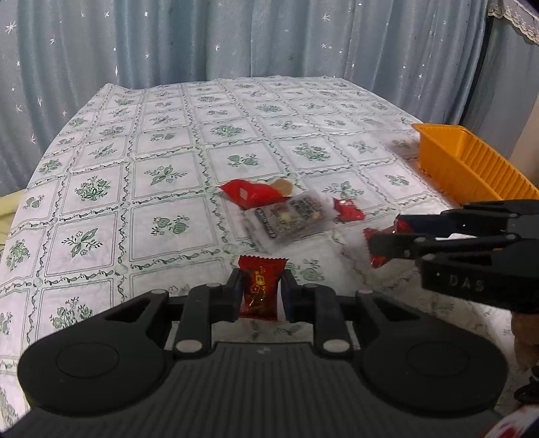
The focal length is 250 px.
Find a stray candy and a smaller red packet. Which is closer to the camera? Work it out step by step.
Stray candy: at (349, 213), depth ≈ 25.0 cm
Smaller red packet: at (261, 273), depth ≈ 15.0 cm
Comparison: 15.0 < 25.0
Closer: smaller red packet
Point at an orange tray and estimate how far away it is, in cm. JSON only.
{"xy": [461, 163], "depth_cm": 25.9}
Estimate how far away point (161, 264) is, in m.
0.20
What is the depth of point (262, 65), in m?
0.68
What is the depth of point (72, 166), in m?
0.29
